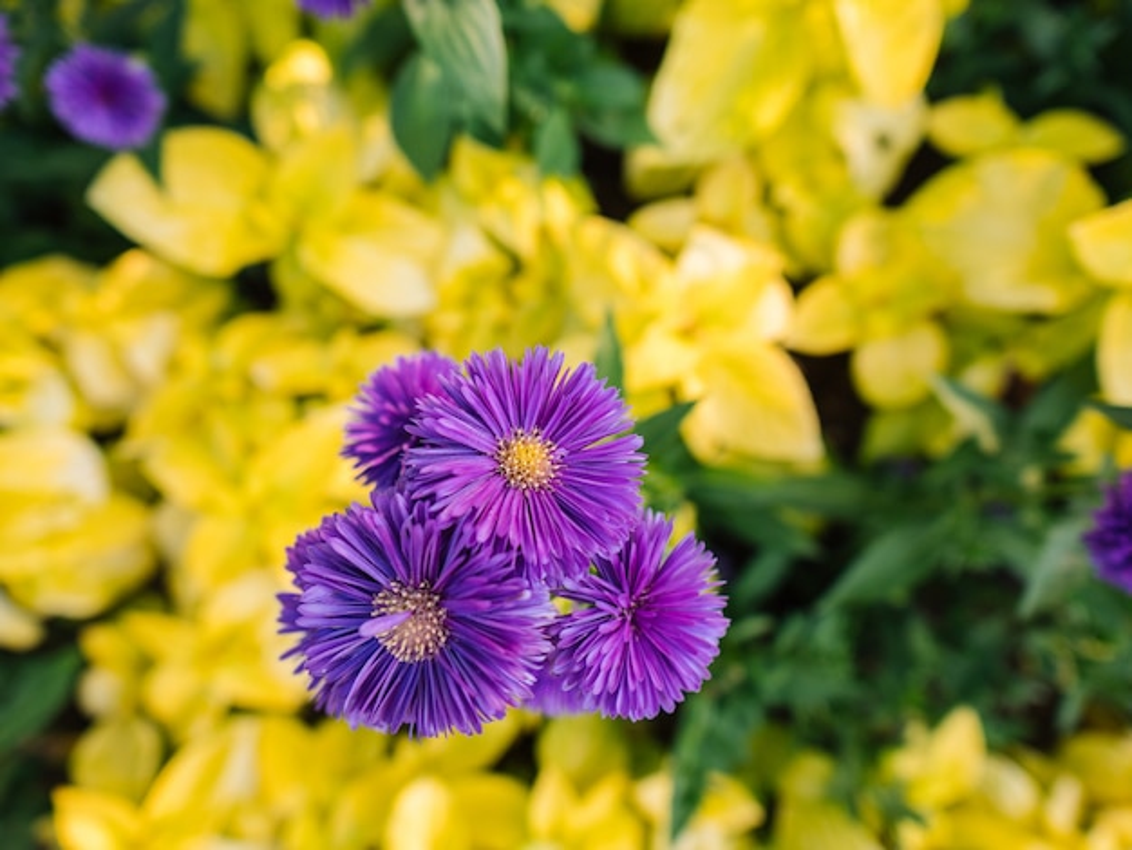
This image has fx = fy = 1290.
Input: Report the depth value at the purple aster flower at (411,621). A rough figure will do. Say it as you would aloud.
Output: one hundred sixty millimetres
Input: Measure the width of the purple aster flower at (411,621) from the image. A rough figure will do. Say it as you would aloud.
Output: thirty-four millimetres
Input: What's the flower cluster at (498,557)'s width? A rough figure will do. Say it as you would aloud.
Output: fifty-four millimetres
